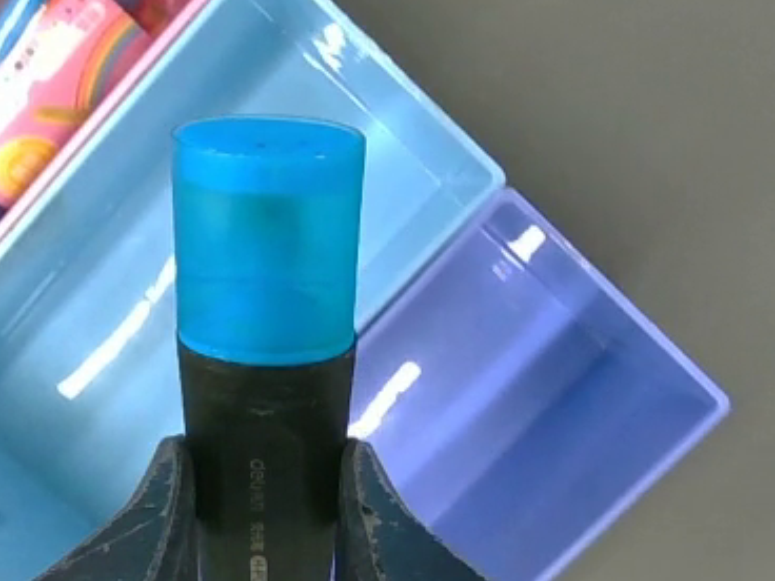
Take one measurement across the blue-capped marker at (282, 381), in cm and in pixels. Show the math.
Real span ~ 2.6 cm
Endpoints: (181, 376), (351, 385)
Span in pixels = sqrt((351 - 181)**2 + (385 - 376)**2) = 170 px
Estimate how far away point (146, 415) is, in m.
0.264
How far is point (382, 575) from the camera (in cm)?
8.7
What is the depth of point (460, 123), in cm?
24.9
